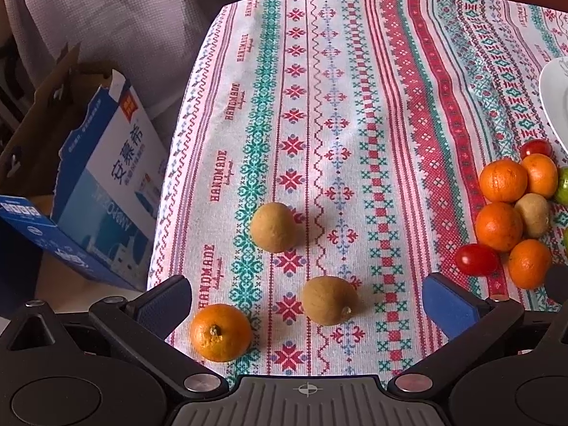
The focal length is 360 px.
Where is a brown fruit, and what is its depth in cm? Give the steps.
Pixel: (330, 301)
Edges: (303, 306), (357, 293)
Span in the image = √((357 − 303)² + (306 − 293)²) = 56 px
True span ≈ 2.9 cm
Depth = focal length × true span / span in the image = 360 × 2.9 / 56 = 18.6 cm
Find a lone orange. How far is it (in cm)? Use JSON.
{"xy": [221, 333], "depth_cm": 16.3}
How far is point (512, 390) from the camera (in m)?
0.05
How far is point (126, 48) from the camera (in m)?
0.45
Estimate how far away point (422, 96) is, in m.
0.27
